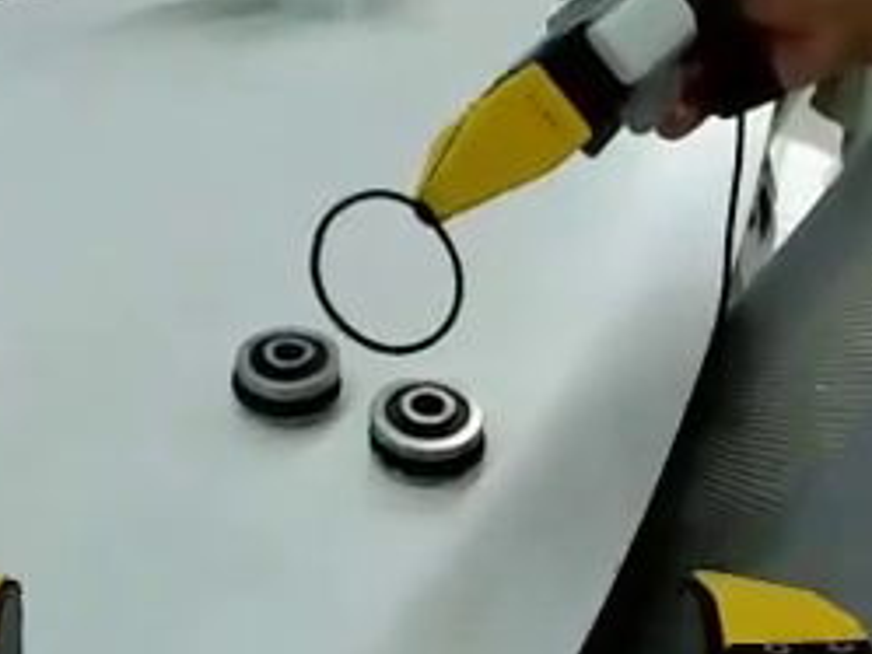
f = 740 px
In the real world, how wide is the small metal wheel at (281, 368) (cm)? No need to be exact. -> 4 cm
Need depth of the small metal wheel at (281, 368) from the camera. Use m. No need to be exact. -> 0.28 m
